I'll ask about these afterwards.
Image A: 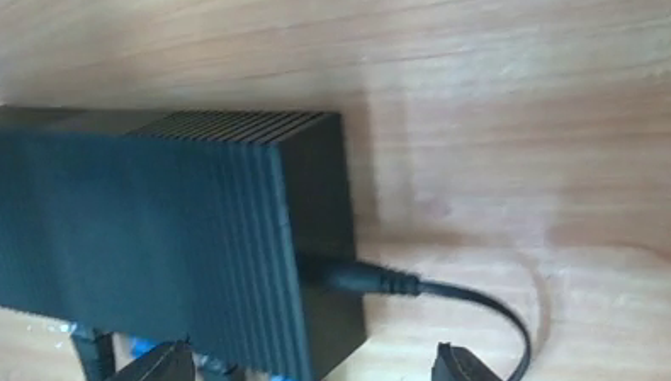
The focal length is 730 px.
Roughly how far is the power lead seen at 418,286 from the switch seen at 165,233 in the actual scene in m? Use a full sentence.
A straight line from the power lead seen at 418,286 to the switch seen at 165,233 would be 0.068 metres long.
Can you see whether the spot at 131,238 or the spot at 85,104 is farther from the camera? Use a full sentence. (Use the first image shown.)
Of the spot at 131,238 and the spot at 85,104, the more distant from the viewpoint is the spot at 85,104.
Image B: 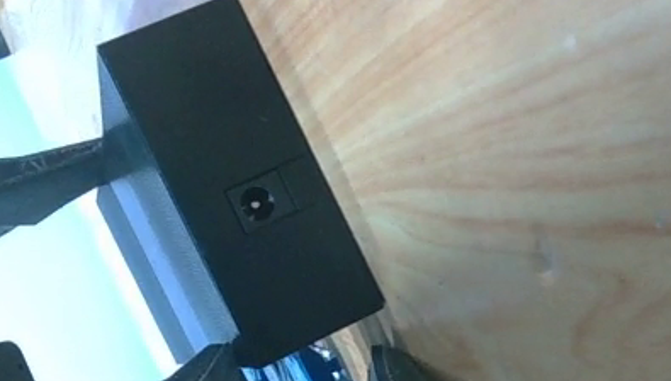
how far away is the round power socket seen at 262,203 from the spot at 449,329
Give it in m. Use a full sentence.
distance from the spot at 449,329 to the round power socket seen at 262,203 is roughly 0.041 metres
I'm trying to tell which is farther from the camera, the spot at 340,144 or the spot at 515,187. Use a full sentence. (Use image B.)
Comparing the spot at 340,144 with the spot at 515,187, the object at greater depth is the spot at 340,144.
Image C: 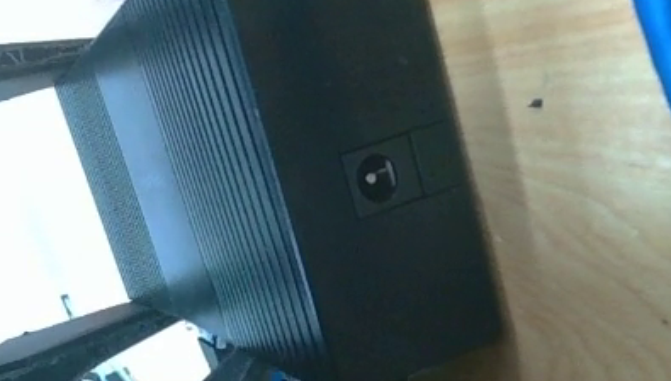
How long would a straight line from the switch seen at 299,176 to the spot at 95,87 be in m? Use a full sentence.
The straight-line distance between the switch seen at 299,176 and the spot at 95,87 is 0.092 metres.
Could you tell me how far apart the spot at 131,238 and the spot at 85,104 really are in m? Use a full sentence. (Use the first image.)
The real-world distance between the spot at 131,238 and the spot at 85,104 is approximately 0.057 metres.
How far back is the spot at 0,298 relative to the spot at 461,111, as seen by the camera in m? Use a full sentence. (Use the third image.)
The difference in camera distance, the spot at 0,298 minus the spot at 461,111, is 0.627 metres.
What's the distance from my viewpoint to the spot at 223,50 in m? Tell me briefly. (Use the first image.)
The spot at 223,50 is at a depth of 0.199 metres.
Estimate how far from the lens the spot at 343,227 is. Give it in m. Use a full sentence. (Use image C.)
Relative to the camera, the spot at 343,227 sits at a depth of 0.100 metres.
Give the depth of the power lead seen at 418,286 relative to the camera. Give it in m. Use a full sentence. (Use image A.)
From the lens, the power lead seen at 418,286 is about 0.180 metres away.
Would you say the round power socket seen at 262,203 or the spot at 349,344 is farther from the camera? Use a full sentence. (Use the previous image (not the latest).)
Of the round power socket seen at 262,203 and the spot at 349,344, the camera is farther from the spot at 349,344.
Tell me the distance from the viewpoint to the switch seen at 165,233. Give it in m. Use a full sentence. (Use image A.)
Seen from the camera, the switch seen at 165,233 lies at a depth of 0.194 metres.
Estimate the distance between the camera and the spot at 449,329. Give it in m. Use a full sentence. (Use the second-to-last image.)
Looking through the camera, the spot at 449,329 is about 0.119 metres away.
